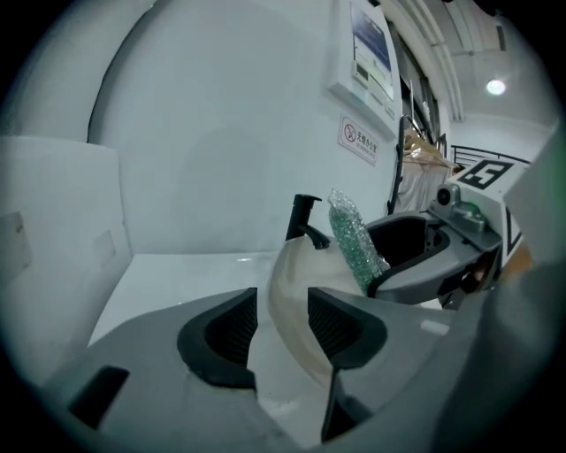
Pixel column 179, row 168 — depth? About 23.0 centimetres.
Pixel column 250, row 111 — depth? About 25.7 centimetres.
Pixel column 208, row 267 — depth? About 25.6 centimetres.
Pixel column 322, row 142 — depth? About 36.2 centimetres.
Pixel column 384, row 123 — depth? About 39.3 centimetres.
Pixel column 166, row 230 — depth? About 25.0 centimetres.
